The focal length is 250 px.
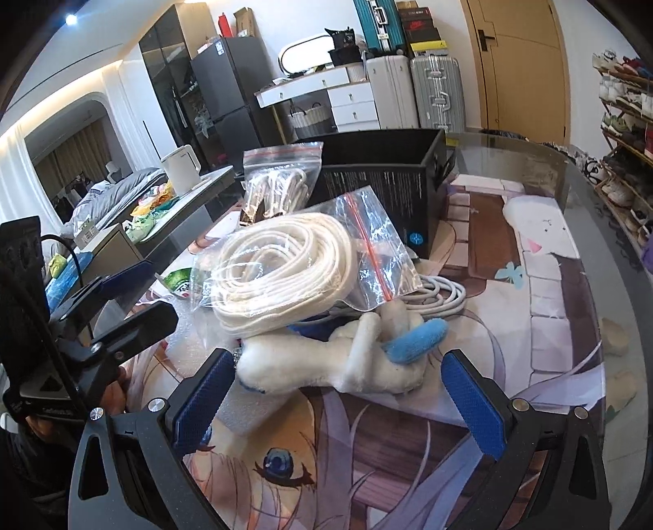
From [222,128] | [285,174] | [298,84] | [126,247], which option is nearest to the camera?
[285,174]

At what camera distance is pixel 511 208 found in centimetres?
20.3

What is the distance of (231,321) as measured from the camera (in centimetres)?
10.6

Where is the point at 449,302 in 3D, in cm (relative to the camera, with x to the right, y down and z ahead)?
(6.5, 1.2, 13.7)

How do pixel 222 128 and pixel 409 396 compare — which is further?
pixel 222 128

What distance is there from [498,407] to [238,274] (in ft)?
0.404

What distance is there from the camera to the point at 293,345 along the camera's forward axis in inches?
4.14

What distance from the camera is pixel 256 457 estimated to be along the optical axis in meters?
0.105

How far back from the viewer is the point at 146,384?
15.0 centimetres

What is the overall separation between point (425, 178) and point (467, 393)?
0.119 metres

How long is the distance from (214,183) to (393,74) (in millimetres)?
1395

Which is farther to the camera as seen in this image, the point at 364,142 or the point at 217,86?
the point at 217,86

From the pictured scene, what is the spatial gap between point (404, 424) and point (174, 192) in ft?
4.538

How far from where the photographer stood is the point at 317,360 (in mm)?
105

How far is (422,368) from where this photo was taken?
0.372ft

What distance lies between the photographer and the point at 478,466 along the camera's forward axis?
7.9 cm

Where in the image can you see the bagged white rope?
(281,273)

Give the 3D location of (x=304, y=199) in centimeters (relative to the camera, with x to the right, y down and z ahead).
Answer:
(-2.4, -5.8, 16.7)
